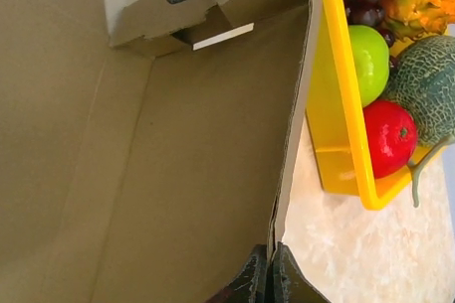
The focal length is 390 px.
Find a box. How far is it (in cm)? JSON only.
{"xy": [128, 167], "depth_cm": 23.2}
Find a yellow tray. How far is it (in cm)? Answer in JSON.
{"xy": [335, 109], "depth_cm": 33.7}
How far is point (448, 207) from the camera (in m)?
0.682
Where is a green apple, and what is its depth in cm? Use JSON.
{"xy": [370, 50], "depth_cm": 32.8}
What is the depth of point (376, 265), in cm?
48.8
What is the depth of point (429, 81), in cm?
38.3
